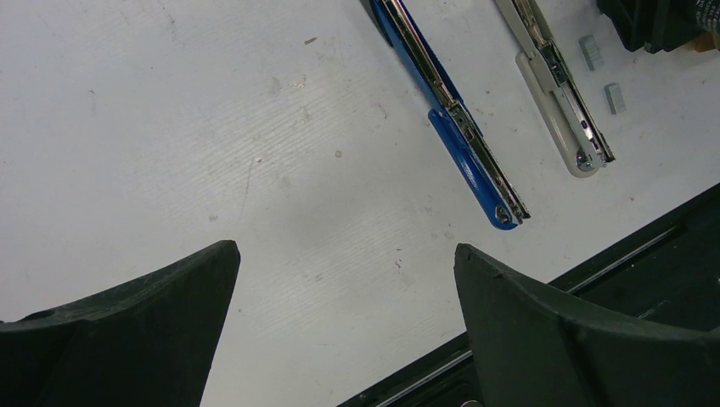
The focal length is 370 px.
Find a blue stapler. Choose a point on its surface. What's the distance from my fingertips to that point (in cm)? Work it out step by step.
Where the fingertips would meet: pixel (345, 249), depth ≈ 14.9 cm
Blue stapler: pixel (451, 119), depth ≈ 34.9 cm
Ahead = object depth - fingertip depth = 34.9 - 14.9 = 20.0 cm
Right of the fingertips ≈ 9.4 cm
Down from the fingertips ≈ -10.2 cm
Distance = sqrt(ahead^2 + right^2 + down^2) = sqrt(20.0^2 + 9.4^2 + (-10.2)^2) = 24.3 cm
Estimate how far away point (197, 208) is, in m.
0.35
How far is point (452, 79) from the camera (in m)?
0.37
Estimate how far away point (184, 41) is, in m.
0.33
